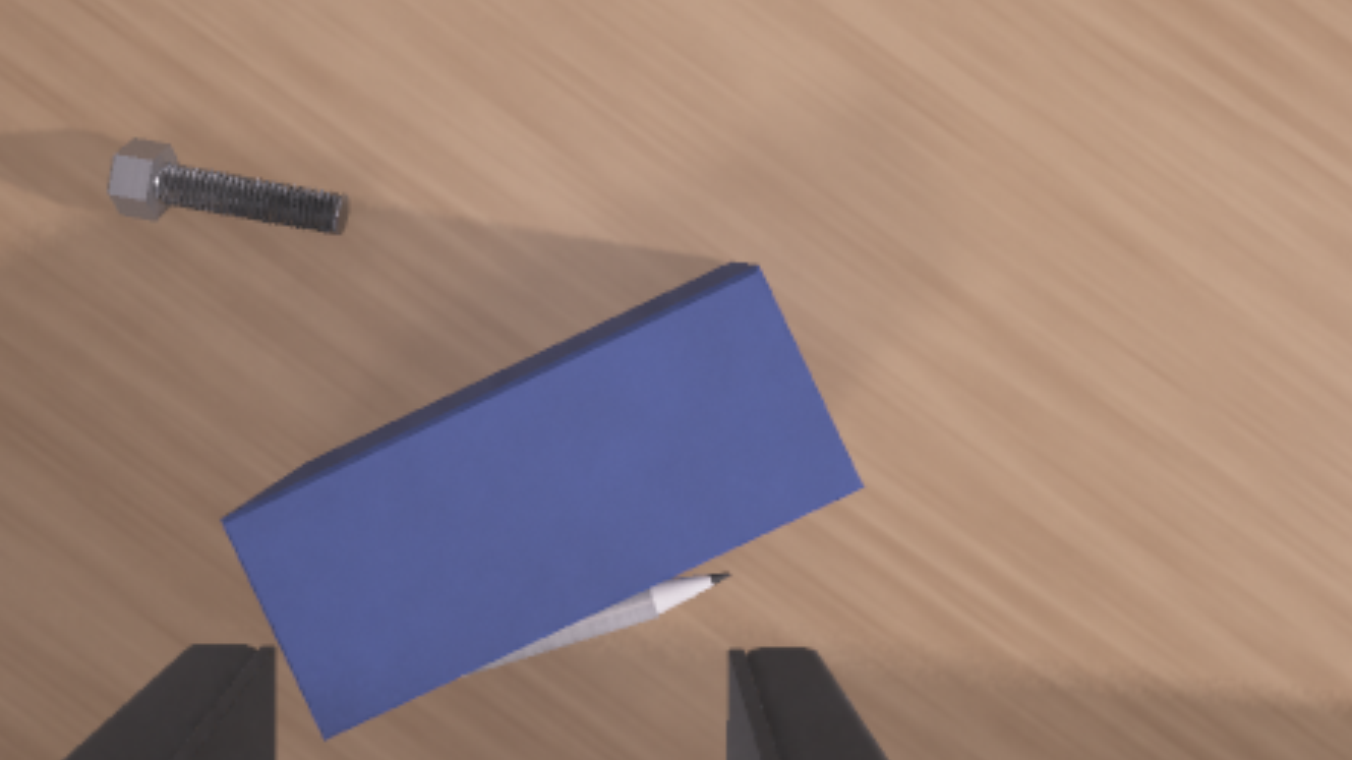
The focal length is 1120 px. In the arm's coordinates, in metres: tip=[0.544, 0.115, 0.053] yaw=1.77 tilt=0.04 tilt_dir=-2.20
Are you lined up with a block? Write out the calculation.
Block: pixel (541, 495)
Where the gripper would land: (565, 499)
Error right in the picture: about -0.005 m
Error up in the picture: about 0.000 m
Picture right, in the arm's axes = (cos(yaw), sin(yaw)) = (cos(1.77), sin(1.77)) = (-0.198, 0.980)
Picture up, in the arm's axes = (-sin(yaw), cos(yaw)) = (-0.980, -0.198)
Move = error right * picture right + error up * picture up = -0.005 * (-0.198, 0.980) + 0.000 * (-0.980, -0.198) = (0.001, -0.005) m
Target = tip + move = (0.544, 0.115) + (0.001, -0.005) = (0.545, 0.110) m
Distance to move = sqrt(0.001^2 + (-0.005)^2) = 0.005 m
Lined up (within 0.02 m)? 0.005 < 0.02, so yes
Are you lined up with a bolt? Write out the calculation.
Bolt: pixel (187, 187)
Where the gripper would land: (565, 499)
Error right in the picture: about -0.106 m
Error up in the picture: about 0.069 m
Picture right, in the arm's axes = (cos(yaw), sin(yaw)) = (cos(1.77), sin(1.77)) = (-0.198, 0.980)
Picture up, in the arm's axes = (-sin(yaw), cos(yaw)) = (-0.980, -0.198)
Move = error right * picture right + error up * picture up = -0.106 * (-0.198, 0.980) + 0.069 * (-0.980, -0.198) = (-0.047, -0.118) m
Target = tip + move = (0.544, 0.115) + (-0.047, -0.118) = (0.497, -0.003) m
Distance to move = sqrt((-0.047)^2 + (-0.118)^2) = 0.127 m
Lined up (within 0.02 m)? 0.127 >= 0.02, so no
